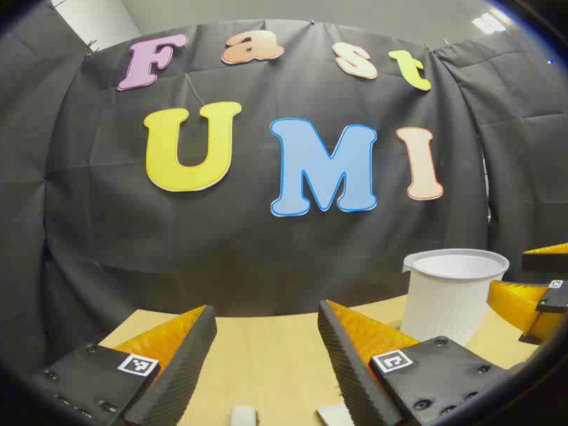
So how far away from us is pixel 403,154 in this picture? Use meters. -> I'd say 0.76 meters.
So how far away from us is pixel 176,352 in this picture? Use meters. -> I'd say 0.08 meters.
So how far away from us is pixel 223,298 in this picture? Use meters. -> I'd say 0.68 meters.
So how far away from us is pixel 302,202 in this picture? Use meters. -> I'd say 0.71 meters.
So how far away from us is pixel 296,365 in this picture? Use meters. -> I'd say 0.42 meters.
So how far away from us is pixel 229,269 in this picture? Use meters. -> I'd say 0.68 meters.
